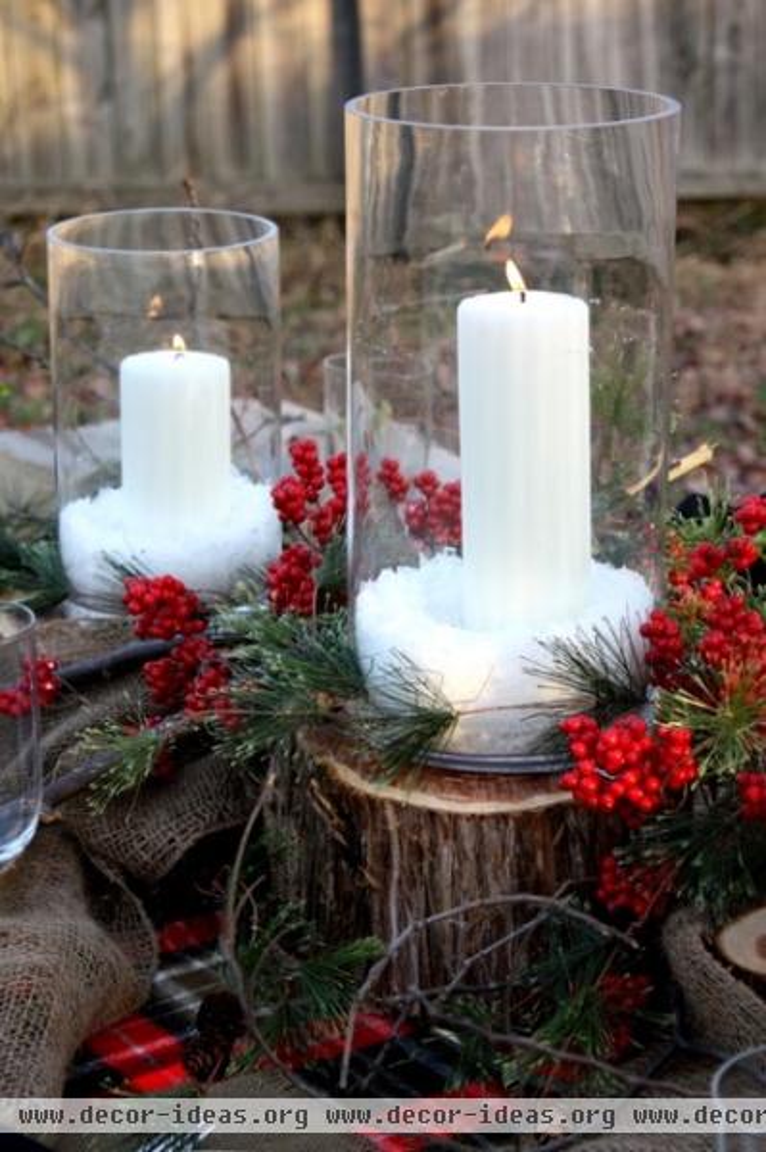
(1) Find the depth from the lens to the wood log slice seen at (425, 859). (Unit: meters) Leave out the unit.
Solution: 1.528
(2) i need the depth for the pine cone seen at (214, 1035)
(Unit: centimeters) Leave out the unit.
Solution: 153.8
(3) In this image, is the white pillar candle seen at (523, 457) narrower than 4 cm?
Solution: No
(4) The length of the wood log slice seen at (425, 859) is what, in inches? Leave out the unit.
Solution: 7.1
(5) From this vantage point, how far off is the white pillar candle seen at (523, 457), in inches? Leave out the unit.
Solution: 59.9
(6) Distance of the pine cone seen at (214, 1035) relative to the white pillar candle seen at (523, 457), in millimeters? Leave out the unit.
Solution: 368
